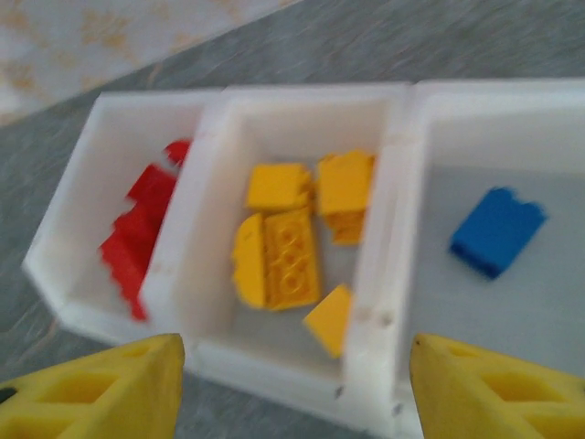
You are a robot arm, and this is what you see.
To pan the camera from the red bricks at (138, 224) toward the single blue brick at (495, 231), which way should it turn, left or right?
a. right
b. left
a
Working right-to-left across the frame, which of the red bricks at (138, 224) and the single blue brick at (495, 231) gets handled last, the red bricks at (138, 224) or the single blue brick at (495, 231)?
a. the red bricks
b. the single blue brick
a
